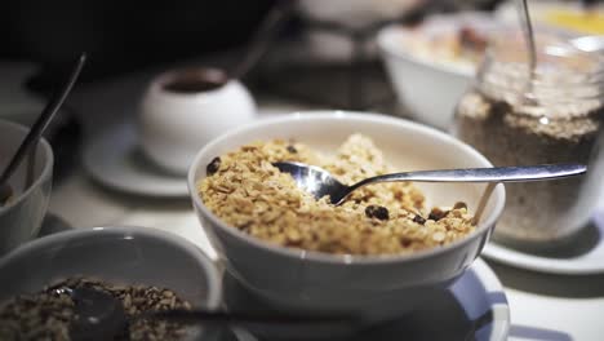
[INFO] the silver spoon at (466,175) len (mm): 186
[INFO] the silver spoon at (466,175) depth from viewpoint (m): 0.520
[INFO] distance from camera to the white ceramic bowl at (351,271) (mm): 447
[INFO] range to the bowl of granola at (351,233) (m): 0.468
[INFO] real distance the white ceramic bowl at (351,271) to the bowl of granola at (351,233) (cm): 2.7
